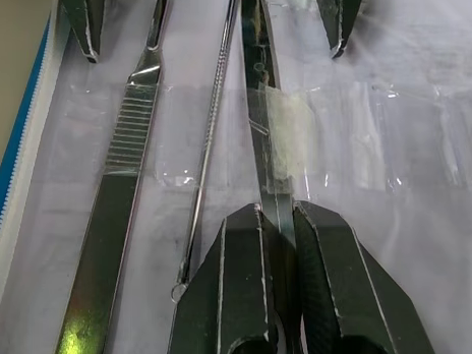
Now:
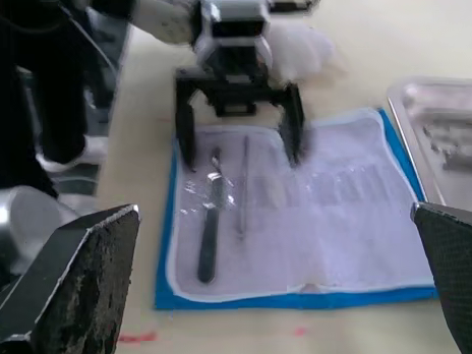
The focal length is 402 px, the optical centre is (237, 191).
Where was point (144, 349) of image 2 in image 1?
out of view
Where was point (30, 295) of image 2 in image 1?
on the gripper
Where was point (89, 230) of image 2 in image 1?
on the gripper
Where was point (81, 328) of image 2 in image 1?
on the gripper
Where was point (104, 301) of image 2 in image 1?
on the gripper
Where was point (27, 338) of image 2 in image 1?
on the gripper
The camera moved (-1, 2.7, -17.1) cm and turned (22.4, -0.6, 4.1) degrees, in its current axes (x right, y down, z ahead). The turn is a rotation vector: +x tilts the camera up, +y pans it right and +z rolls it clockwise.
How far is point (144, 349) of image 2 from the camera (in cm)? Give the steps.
Same point in image 1: out of view, so can't triangulate
Depth ≈ 21.6 cm
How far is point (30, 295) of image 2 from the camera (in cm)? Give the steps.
Same point in image 1: it moves with the camera, so can't triangulate
Depth ≈ 5.9 cm
